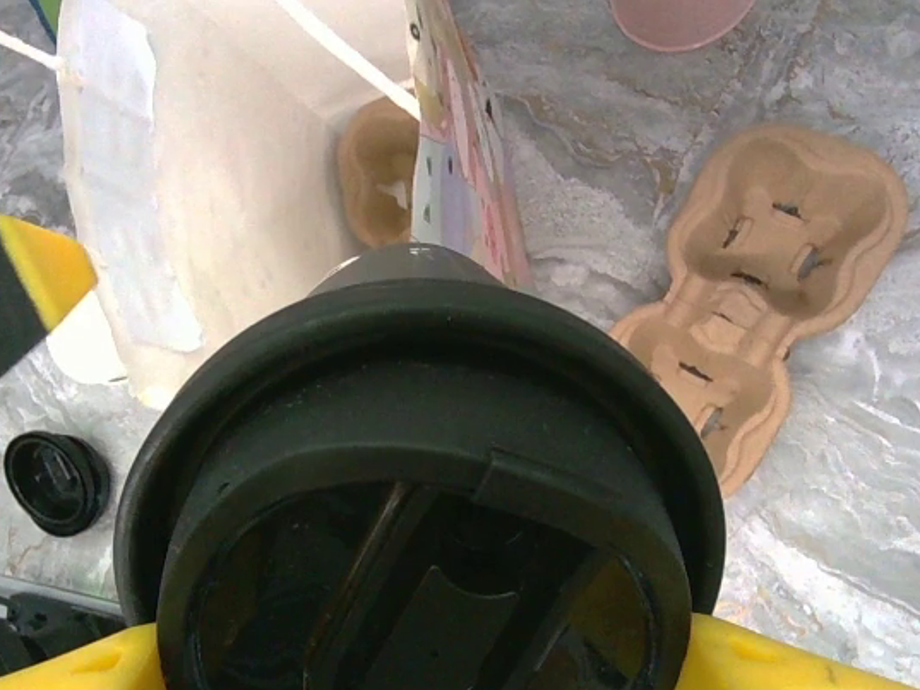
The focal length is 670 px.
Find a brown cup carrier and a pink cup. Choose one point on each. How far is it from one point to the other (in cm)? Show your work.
Brown cup carrier: at (787, 228), depth ≈ 39.3 cm
Pink cup: at (662, 23), depth ≈ 42.7 cm
Gap across the image ≈ 15.5 cm
Depth gap = 42.7 - 39.3 = 3.4 cm
Total distance = sqrt(gap across the image^2 + depth gap^2) = sqrt(15.5^2 + 3.4^2) = 15.9 cm
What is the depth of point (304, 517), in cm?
7.7
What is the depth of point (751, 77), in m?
0.411
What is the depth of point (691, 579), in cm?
9.9
